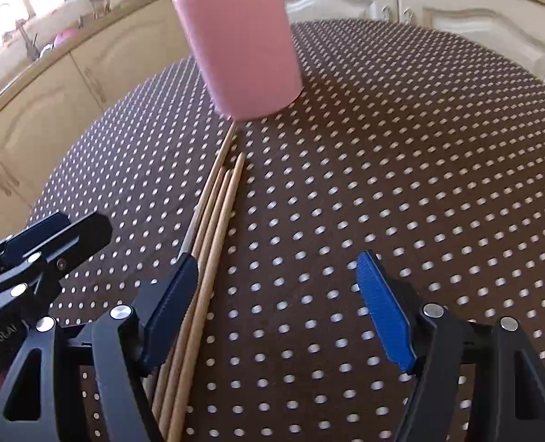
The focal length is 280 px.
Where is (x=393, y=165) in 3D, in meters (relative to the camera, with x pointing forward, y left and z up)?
(0.160, -0.075, 0.033)

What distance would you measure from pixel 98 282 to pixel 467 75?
35.0cm

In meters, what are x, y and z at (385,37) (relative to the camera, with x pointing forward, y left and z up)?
(0.262, -0.134, 0.213)

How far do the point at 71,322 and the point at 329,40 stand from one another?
0.37 meters

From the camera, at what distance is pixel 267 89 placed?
0.20m

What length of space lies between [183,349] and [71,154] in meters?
0.28

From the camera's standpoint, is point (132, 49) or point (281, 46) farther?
point (132, 49)

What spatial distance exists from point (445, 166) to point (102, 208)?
250 mm

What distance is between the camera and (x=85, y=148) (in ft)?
0.87

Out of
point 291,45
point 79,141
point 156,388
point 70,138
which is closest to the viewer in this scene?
point 156,388

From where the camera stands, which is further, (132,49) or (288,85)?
(132,49)

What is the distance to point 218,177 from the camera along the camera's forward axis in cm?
18.1

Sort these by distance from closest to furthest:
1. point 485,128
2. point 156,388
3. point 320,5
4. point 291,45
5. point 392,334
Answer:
point 392,334 → point 156,388 → point 485,128 → point 291,45 → point 320,5

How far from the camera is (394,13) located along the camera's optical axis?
1.414 feet

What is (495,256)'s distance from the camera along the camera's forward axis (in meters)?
0.11

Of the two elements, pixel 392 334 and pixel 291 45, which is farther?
pixel 291 45

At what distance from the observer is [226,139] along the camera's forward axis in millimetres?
202

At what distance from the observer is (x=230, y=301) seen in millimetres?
137

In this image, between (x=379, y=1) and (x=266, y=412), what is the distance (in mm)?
668

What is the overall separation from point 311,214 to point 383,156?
61 millimetres

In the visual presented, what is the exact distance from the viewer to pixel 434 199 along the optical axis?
0.14 metres

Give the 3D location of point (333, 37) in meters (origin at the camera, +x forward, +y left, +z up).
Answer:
(0.283, -0.074, 0.220)

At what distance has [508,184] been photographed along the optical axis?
0.13 meters
